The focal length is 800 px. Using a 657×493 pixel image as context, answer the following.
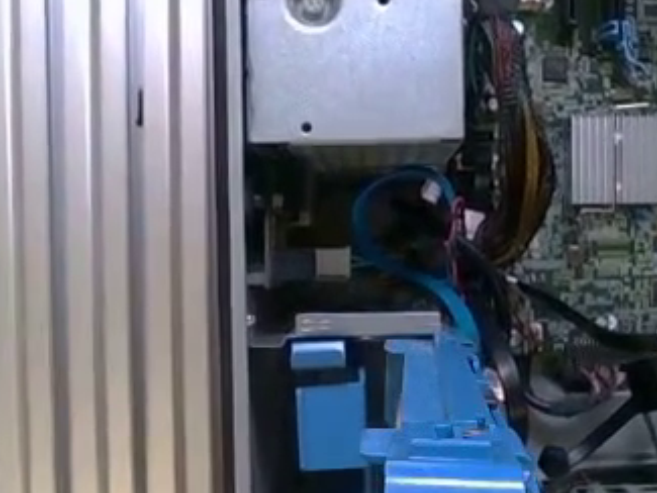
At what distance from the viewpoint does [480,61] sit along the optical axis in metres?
0.314

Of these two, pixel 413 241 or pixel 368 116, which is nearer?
pixel 368 116

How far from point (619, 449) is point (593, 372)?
48 mm

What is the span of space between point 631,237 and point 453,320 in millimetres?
132

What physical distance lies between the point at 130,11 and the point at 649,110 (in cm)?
25.4

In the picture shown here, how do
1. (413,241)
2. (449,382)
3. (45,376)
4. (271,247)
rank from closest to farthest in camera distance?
(449,382), (271,247), (413,241), (45,376)

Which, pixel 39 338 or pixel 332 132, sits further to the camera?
pixel 39 338

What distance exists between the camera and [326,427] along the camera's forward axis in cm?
24.1

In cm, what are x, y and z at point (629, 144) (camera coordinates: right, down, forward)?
(13.8, -4.7, 36.0)

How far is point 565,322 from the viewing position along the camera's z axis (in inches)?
14.66

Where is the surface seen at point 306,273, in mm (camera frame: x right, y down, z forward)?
(-7, 9, 259)

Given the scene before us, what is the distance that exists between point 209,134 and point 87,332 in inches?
4.52

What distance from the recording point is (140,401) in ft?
1.314

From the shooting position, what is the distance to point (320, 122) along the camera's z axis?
0.232m

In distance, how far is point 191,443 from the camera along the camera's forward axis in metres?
0.397

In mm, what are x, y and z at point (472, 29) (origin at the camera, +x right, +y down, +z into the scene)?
(56, -84, 311)

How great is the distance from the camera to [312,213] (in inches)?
11.87

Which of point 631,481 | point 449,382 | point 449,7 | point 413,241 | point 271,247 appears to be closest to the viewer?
point 449,382

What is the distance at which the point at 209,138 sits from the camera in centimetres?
40.0

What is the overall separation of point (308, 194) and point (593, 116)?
6.05 inches

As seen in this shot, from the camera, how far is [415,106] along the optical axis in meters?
0.230

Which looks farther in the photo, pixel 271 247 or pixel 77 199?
pixel 77 199

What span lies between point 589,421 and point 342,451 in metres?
0.181
